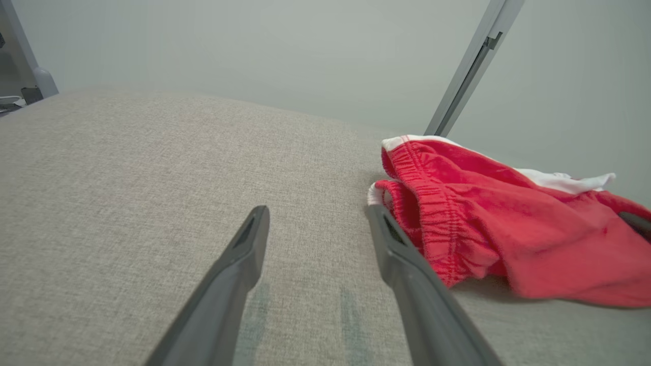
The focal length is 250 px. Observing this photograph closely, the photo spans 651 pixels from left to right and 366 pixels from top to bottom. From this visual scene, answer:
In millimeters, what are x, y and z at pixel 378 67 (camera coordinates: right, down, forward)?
(115, -279, 552)

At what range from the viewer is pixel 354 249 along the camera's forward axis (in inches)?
6.72

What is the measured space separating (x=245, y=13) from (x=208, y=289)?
1.901 ft

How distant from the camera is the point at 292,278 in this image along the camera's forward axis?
14.7 centimetres

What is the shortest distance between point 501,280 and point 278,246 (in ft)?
0.515

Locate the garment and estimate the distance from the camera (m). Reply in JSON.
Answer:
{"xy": [509, 243], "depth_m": 0.134}

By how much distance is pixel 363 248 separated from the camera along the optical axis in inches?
6.78

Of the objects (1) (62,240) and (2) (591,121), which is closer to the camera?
(1) (62,240)

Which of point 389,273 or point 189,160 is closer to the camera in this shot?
point 389,273

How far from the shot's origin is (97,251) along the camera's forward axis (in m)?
0.138

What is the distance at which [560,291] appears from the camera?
0.155 metres

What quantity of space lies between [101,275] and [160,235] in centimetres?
3.5

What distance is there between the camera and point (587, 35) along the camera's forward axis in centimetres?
49.2

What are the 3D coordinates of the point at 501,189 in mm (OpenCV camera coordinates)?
(111, -3, 157)

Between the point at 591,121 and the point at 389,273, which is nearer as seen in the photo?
the point at 389,273

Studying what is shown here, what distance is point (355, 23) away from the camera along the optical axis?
49.7 cm

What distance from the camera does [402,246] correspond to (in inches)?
3.14

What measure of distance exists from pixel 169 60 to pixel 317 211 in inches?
22.59
